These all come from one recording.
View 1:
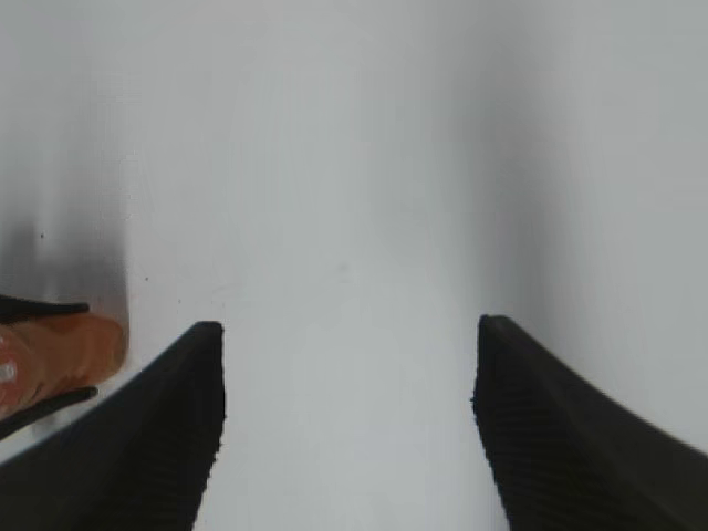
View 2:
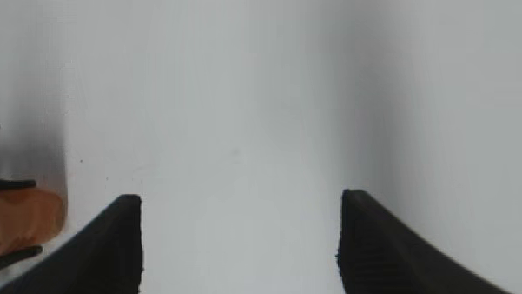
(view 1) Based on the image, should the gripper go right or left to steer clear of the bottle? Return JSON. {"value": "right"}
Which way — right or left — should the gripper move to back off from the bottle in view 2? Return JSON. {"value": "right"}
